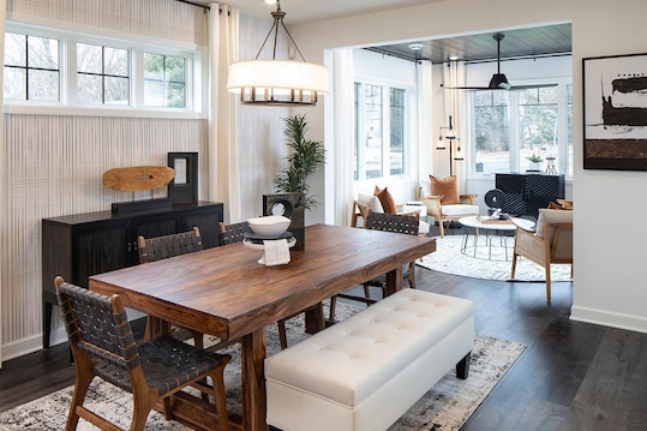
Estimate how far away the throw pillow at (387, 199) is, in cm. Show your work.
Endpoints: (380, 189), (393, 214)
Physical size ≈ 35.2 cm
Size in pixels = sqrt((393 - 380)^2 + (214 - 189)^2) = 28 px
Focal length ≈ 540 px
Depth = focal length * physical size / size in pixels = 540 * 35.2 / 28 = 678.9 cm
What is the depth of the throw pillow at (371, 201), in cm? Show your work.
Endpoints: (357, 194), (383, 212)
Physical size ≈ 37.3 cm
Size in pixels = sqrt((383 - 357)^2 + (212 - 194)^2) = 32 px
Depth = focal length * physical size / size in pixels = 540 * 37.3 / 32 = 629.4 cm
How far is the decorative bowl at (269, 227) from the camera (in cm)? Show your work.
Endpoints: (247, 223), (290, 223)
Physical size ≈ 24.9 cm
Size in pixels = 290 - 247 = 43 px
Depth = focal length * physical size / size in pixels = 540 * 24.9 / 43 = 312.7 cm
